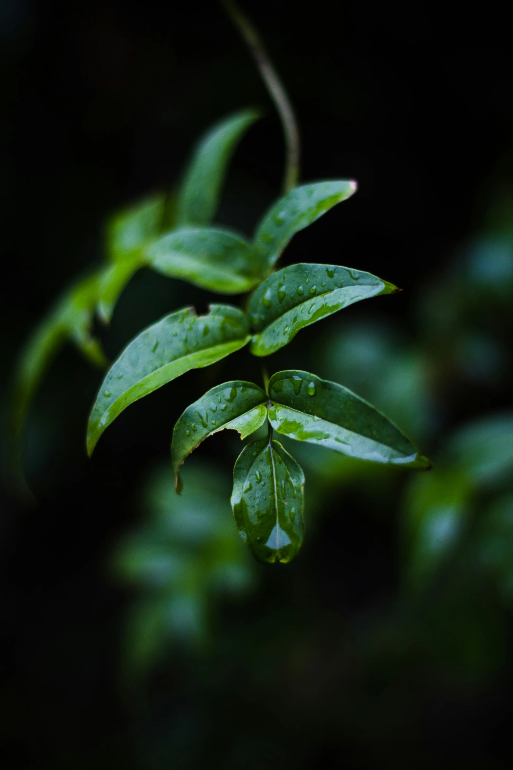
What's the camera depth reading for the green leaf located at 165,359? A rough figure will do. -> 21 cm.
